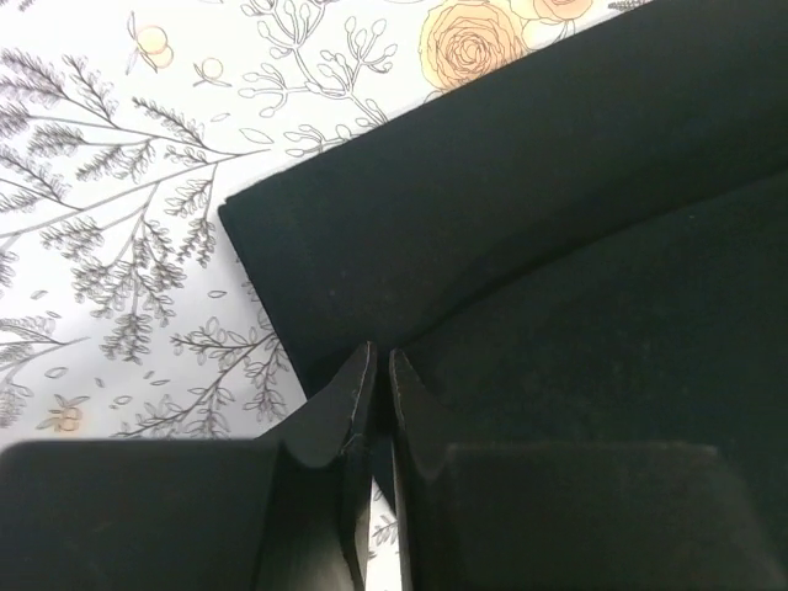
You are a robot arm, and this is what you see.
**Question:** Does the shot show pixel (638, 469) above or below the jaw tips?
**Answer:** below

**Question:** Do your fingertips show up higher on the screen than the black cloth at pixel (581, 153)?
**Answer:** no

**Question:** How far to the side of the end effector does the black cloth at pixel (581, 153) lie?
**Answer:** 0.072 m right

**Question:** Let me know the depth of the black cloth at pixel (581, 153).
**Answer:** 0.174 m

